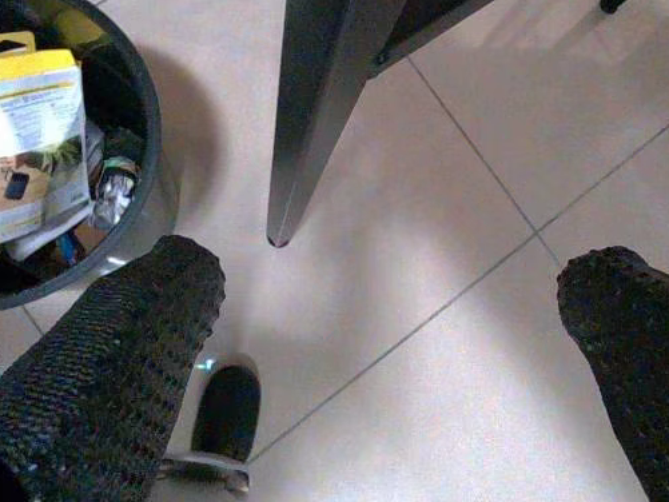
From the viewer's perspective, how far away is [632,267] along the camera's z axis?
0.09 meters

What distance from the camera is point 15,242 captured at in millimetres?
529

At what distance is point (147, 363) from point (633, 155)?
82.4cm

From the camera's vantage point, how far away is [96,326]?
0.07 meters

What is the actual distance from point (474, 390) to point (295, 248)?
27.4cm

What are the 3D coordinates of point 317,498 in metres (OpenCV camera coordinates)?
(-0.020, 0.276, 0.624)

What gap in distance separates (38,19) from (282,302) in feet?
1.20

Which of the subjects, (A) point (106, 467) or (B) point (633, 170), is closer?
(A) point (106, 467)

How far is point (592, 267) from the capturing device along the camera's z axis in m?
0.09

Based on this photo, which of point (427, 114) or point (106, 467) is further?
point (427, 114)

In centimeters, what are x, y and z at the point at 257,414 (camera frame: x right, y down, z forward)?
(-8.7, 18.2, 62.4)

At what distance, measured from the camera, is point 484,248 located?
0.68 meters

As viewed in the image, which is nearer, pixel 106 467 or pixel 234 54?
pixel 106 467

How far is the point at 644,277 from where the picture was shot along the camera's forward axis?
8.1 cm

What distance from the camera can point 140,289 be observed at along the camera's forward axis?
3.03 inches

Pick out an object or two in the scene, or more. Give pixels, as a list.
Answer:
- black table leg (327, 63)
- bin (147, 136)

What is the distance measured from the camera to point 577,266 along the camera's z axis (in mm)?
98

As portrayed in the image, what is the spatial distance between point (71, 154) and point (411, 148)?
38.6 centimetres
